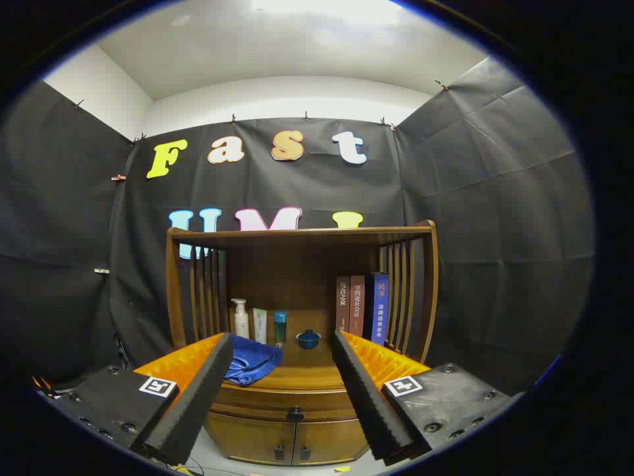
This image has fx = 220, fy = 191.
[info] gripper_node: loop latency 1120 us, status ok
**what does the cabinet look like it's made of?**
it looks like it's made of wood.

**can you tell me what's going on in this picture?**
a gripper with two jaws faces a wooden cabinet holding bottles, books and a cloth, with black sheets and colourful letters on the walls behind.

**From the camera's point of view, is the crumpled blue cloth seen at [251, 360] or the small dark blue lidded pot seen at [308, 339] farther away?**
The small dark blue lidded pot.

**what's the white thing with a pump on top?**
it's a pump bottle.

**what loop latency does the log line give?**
1120 us

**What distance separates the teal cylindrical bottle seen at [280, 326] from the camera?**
Approximately 0.604 m.

